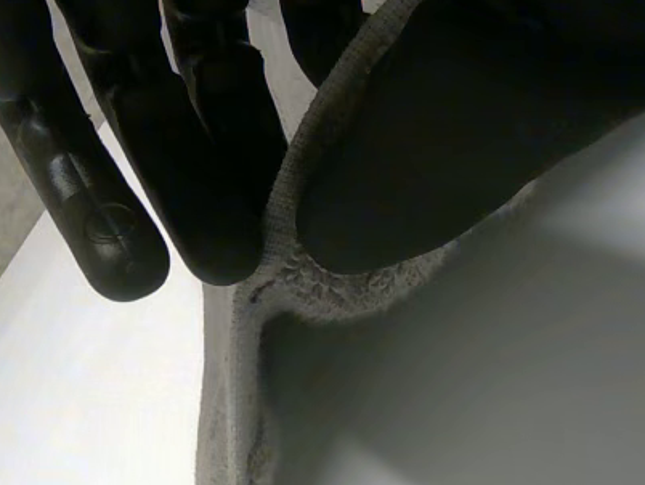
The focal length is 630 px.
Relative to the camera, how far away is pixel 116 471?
0.26 meters

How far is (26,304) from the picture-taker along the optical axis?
0.51 metres

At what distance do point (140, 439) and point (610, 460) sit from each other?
0.651ft

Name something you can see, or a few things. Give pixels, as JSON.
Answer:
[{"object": "towel", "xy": [243, 432]}]

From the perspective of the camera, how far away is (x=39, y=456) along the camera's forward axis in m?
0.33

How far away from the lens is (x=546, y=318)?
0.15 m

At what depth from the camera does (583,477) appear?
0.407 ft

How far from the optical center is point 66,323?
0.41 metres

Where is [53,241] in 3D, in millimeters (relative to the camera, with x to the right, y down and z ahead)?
(-240, -1, 554)

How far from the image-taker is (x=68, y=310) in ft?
1.38

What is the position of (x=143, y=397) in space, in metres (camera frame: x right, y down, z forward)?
(-0.081, 0.070, 0.279)

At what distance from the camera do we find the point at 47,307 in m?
0.46
